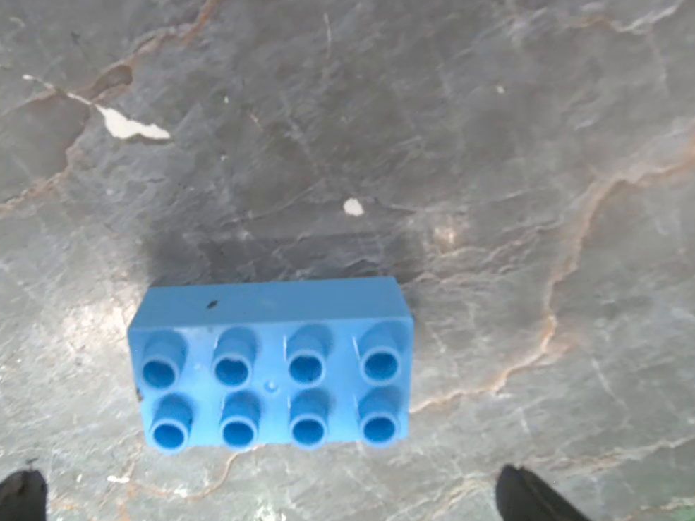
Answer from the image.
The table at (x=564, y=23) is how far from the camera (millimeters)? Answer in a sentence.
Answer: In camera coordinates, the table at (x=564, y=23) has a depth of 105 mm.
The point at (x=245, y=15) is how far from the camera (millimeters)? Answer in a sentence.
Answer: In camera coordinates, the point at (x=245, y=15) has a depth of 95 mm.
The point at (x=664, y=70) is how far from the camera (millimeters)? Answer in a sentence.
Answer: In camera coordinates, the point at (x=664, y=70) has a depth of 112 mm.
The point at (x=509, y=505) is how far from the camera (millimeters)? Answer in a sentence.
Answer: In camera coordinates, the point at (x=509, y=505) has a depth of 103 mm.
The point at (x=340, y=79) is how far from the camera (millimeters)? Answer in a sentence.
Answer: In camera coordinates, the point at (x=340, y=79) has a depth of 103 mm.
